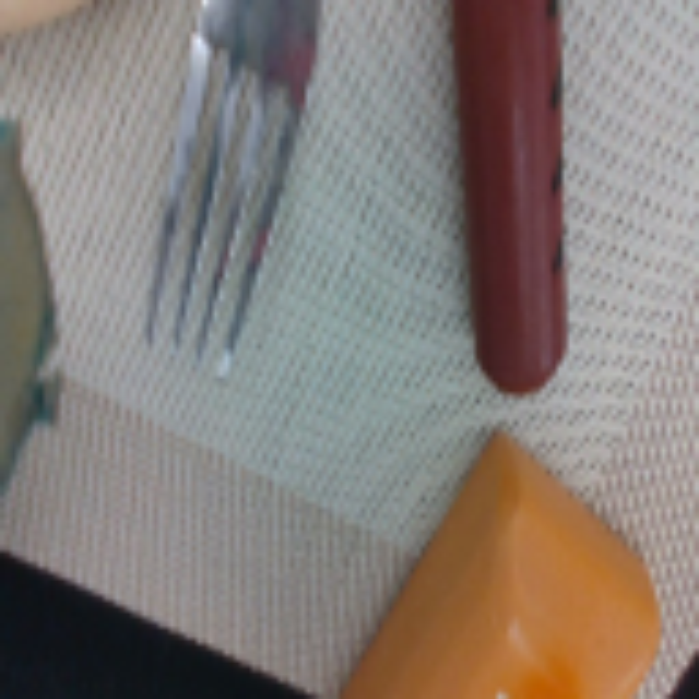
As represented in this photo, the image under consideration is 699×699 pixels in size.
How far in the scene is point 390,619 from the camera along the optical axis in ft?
0.543

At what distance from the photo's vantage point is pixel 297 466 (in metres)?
0.159

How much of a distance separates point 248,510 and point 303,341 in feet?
0.113

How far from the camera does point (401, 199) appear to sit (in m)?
0.144

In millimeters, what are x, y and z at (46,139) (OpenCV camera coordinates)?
(-60, -32, 132)

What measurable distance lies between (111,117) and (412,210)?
0.206 ft

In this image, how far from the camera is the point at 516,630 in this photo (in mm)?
141

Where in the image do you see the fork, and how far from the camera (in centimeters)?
(232,172), 13.7 centimeters

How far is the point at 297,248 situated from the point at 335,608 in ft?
0.229

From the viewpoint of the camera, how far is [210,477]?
0.158 meters

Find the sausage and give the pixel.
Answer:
[510, 193]

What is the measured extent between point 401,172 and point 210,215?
4.1 centimetres

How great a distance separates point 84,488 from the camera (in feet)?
0.514

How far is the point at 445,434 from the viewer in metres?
0.160

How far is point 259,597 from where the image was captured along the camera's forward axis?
166 millimetres

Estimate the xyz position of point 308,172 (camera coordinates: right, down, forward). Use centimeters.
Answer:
(-0.9, -2.9, 14.1)
